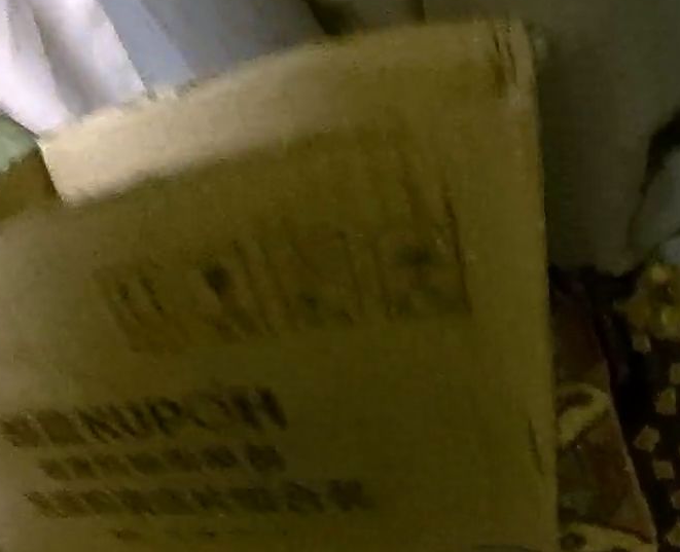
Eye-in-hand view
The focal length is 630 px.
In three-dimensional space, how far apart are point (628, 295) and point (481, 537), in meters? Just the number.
0.163
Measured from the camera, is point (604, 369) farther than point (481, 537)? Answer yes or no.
Yes.
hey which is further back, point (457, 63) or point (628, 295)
point (628, 295)
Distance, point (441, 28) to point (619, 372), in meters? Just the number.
0.161
